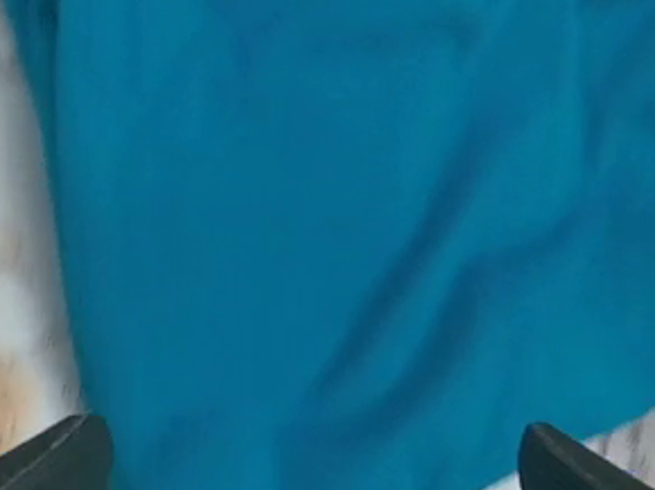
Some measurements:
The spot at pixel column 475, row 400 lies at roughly 10.4 in from the camera.
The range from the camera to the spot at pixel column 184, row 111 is 9.4 in.
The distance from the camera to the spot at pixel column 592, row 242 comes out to 12.4 in.
